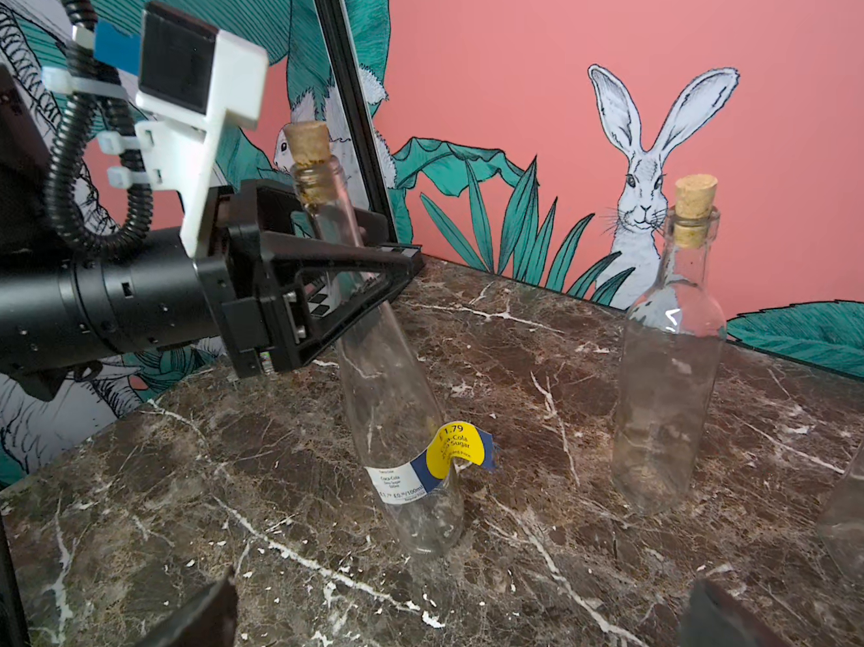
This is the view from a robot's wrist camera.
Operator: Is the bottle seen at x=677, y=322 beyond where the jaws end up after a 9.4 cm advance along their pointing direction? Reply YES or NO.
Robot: YES.
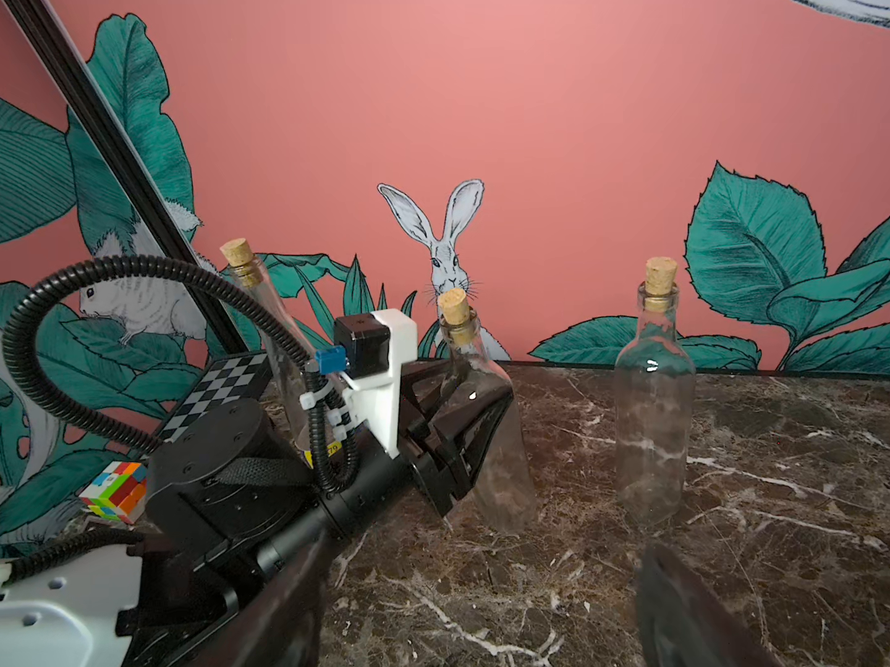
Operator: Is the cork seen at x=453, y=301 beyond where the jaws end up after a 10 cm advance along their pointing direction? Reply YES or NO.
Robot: YES.
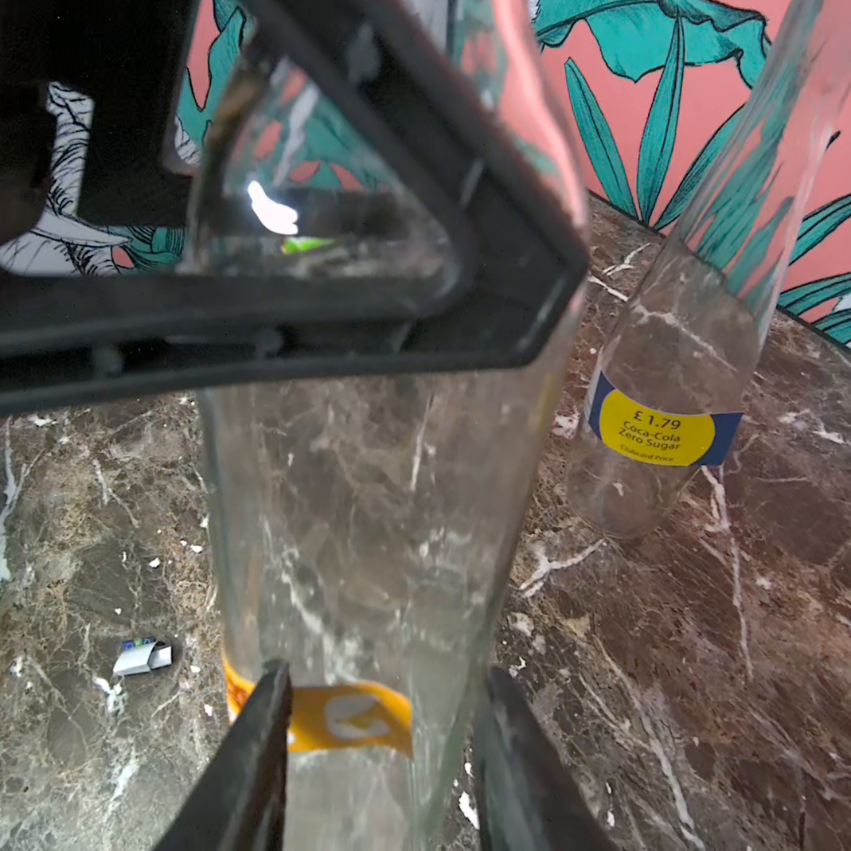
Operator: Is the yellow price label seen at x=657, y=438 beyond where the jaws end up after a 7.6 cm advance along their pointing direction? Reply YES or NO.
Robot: YES.
